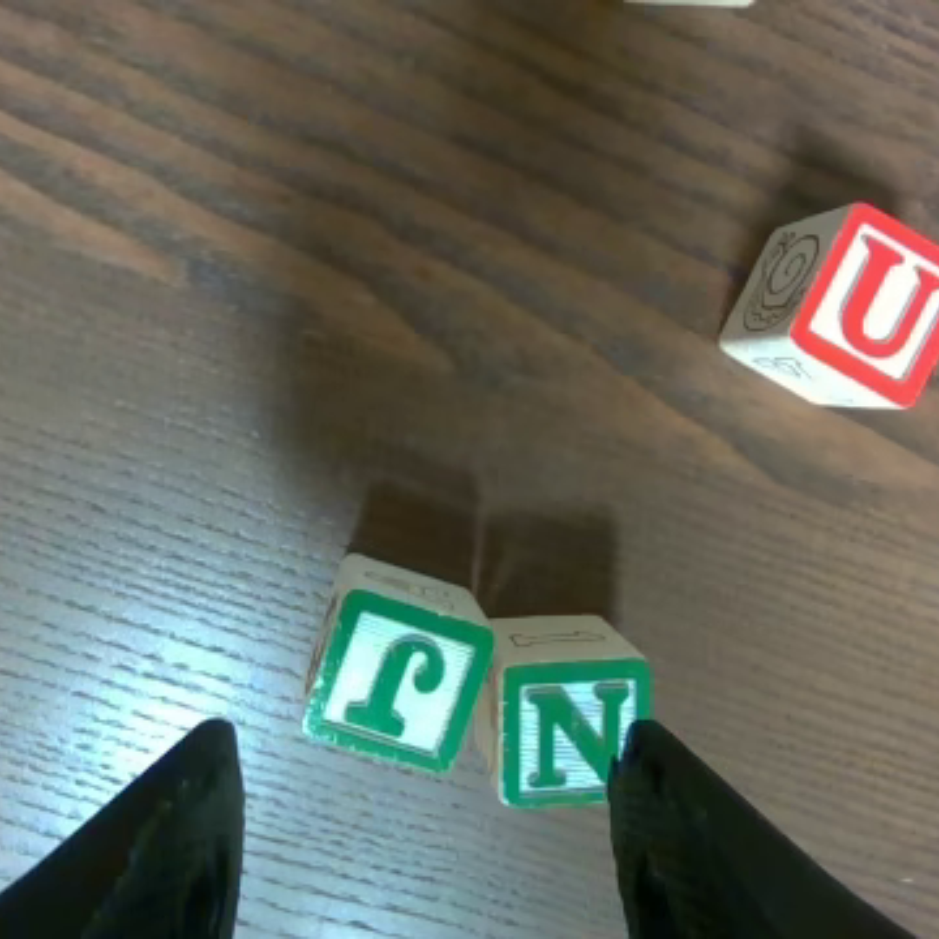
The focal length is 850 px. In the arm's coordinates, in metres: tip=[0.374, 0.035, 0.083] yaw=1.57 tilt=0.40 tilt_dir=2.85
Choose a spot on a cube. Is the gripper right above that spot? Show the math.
Cube: pixel (400, 663)
Going straight down, the gripper lands at: (373, 629)
Gap right in the image ≈ 0.005 m
Gap up in the image ≈ -0.007 m
Image right, in the arm's axes = (cos(yaw), sin(yaw)) = (cos(1.57), sin(1.57)) = (0.001, 1.000)
Image up, in the arm's axes = (-sin(yaw), cos(yaw)) = (-1.000, 0.001)
Move = gap right * image right + gap up * image up = 0.005 * (0.001, 1.000) + (-0.007) * (-1.000, 0.001) = (0.007, 0.005) m
Goal = tip + move = (0.374, 0.035) + (0.007, 0.005) = (0.381, 0.040) m
Distance to move = sqrt(0.007^2 + 0.005^2) = 0.009 m
Lined up (within 0.02 m)? 0.009 < 0.02, so yes
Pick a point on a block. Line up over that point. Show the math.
Block: pixel (841, 327)
Going straight down, the gripper lands at: (373, 629)
Gap right in the image ≈ 0.089 m
Gap up in the image ≈ 0.057 m
Image right, in the arm's axes = (cos(yaw), sin(yaw)) = (cos(1.57), sin(1.57)) = (0.001, 1.000)
Image up, in the arm's axes = (-sin(yaw), cos(yaw)) = (-1.000, 0.001)
Move = gap right * image right + gap up * image up = 0.089 * (0.001, 1.000) + 0.057 * (-1.000, 0.001) = (-0.057, 0.089) m
Goal = tip + move = (0.374, 0.035) + (-0.057, 0.089) = (0.317, 0.124) m
Distance to move = sqrt((-0.057)^2 + 0.089^2) = 0.106 m
Lined up before the move (within 0.02 m)? 0.106 >= 0.02, so no
